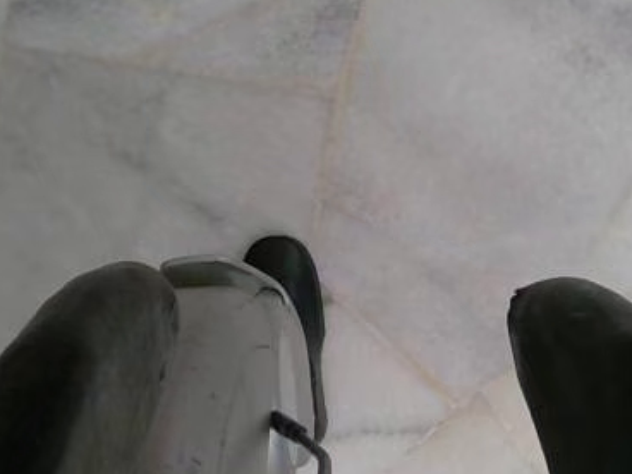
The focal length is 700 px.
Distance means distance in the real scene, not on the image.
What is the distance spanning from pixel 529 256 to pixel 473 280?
0.179 ft

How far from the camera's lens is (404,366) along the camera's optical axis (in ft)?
2.08

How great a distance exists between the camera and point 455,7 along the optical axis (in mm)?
619

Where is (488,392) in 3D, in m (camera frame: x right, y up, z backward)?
(0.157, -0.142, -0.631)

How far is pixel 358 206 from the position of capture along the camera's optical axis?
0.63 m

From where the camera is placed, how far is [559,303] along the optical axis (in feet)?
0.30

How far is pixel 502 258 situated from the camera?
0.62m

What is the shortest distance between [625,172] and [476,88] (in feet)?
0.49

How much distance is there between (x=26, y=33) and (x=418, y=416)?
50.6cm

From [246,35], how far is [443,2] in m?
0.18

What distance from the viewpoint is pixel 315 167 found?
0.63 m

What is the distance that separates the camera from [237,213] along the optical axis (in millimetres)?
637

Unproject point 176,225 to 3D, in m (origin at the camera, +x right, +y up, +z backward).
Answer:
(-0.129, 0.010, -0.642)

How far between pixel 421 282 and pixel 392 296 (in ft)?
0.10

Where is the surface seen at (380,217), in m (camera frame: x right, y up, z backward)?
(0.057, 0.017, -0.629)

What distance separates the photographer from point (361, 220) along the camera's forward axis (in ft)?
2.07

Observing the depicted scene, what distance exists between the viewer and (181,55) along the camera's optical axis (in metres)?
0.64

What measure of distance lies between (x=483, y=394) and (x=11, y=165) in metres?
0.49
